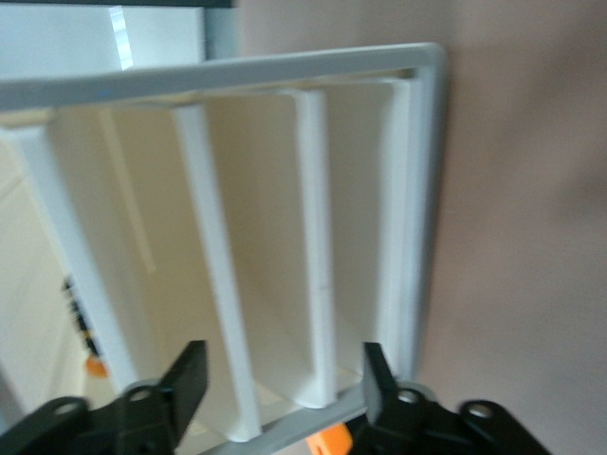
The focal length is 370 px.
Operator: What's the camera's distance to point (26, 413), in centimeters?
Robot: 21.7 cm
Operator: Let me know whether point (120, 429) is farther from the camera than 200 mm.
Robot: No
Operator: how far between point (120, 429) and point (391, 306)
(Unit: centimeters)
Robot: 24.2 cm
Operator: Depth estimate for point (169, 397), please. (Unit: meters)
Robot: 0.118 m
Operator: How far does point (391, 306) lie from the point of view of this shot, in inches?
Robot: 12.0 in
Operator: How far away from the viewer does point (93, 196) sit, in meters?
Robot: 0.191 m
